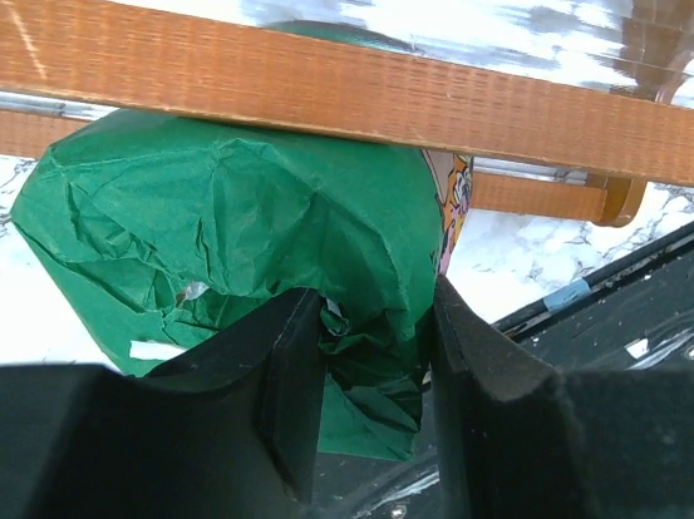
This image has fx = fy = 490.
Operator: Is the target, the wooden board at (x=68, y=45), left or right of where the fingers are?
Robot: left
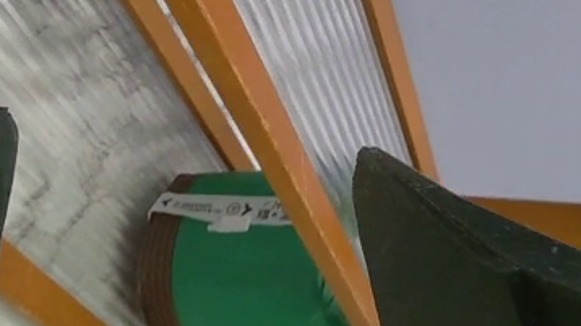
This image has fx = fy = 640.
Operator: Is the target, the green roll at (x=234, y=289), left or right of where the fingers are?
Robot: right
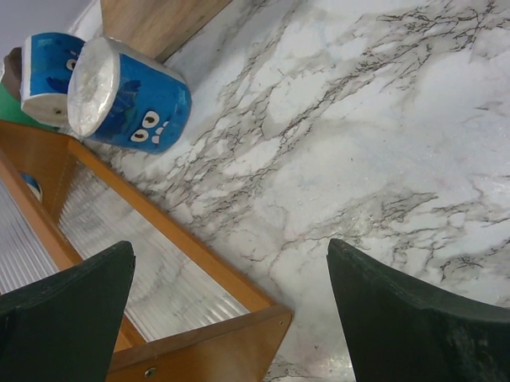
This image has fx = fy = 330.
Operator: Is the target, the wooden board at (x=155, y=27), left or right of where the fingers are?
Robot: left
